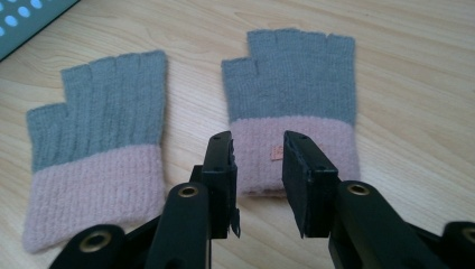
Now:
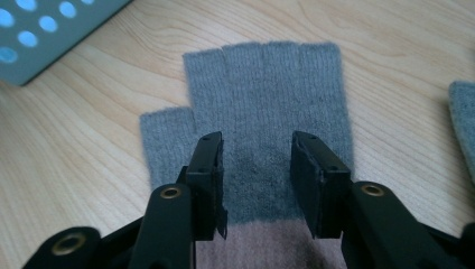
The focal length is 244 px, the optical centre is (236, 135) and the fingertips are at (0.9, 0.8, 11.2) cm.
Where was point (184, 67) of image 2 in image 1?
[61, 79]
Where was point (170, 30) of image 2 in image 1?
[56, 58]
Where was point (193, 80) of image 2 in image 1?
[67, 85]
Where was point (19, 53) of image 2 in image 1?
out of view
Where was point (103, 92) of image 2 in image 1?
[3, 105]
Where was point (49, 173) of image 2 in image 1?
out of view
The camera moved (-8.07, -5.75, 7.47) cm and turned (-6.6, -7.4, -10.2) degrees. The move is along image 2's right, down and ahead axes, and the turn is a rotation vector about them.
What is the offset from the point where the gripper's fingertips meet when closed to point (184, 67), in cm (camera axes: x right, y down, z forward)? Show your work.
Match in image 1: (61, 79)
Lens distortion: small
Corrected for the turn = (61, 79) rotated by (6.6, 7.4, 10.2) degrees = (113, 27)
Parallax in x = 113 - 184 = -71 px
Pixels from centre = 113 - 236 = -123 px
Depth = (focal length * move right - pixels from centre * move ahead) / parallax = (244 * (-8.07) - (-123) * 7.47) / (-71) = (-1969.08 - (-918.81)) / (-71) = -1050.27 / (-71) = 14.8 cm
Right of the camera = (x - centre x) * depth / focal length = (184 - 236) * 14.8 / 244 = -3.2 cm
Down from the camera = (y - centre y) * depth / focal length = (67 - 135) * 14.8 / 244 = -4.1 cm
From the fingertips = (right, down, depth) - fingertips = (-3.2, -4.1, 14.8) - (0.9, 0.8, 11.2) = (-4.1, -4.9, 3.6) cm
If I closed now, would that point be between the fingertips? no
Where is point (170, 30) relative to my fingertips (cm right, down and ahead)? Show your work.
Match in image 1: (56, 58)
Lens distortion: small
Corrected for the turn = (56, 58) rotated by (6.6, 7.4, 10.2) degrees = (111, 6)
Parallax in x = 111 - 170 = -59 px
Pixels from centre = 111 - 236 = -125 px
Depth = (focal length * move right - pixels from centre * move ahead) / parallax = (244 * (-8.07) - (-125) * 7.47) / (-59) = (-1969.08 - (-933.75)) / (-59) = -1035.33 / (-59) = 17.5 cm
Right of the camera = (x - centre x) * depth / focal length = (170 - 236) * 17.5 / 244 = -4.7 cm
Down from the camera = (y - centre y) * depth / focal length = (30 - 135) * 17.5 / 244 = -7.5 cm
From the fingertips = (right, down, depth) - fingertips = (-4.7, -7.5, 17.5) - (0.9, 0.8, 11.2) = (-5.6, -8.3, 6.3) cm
If I closed now, would that point be between the fingertips? no
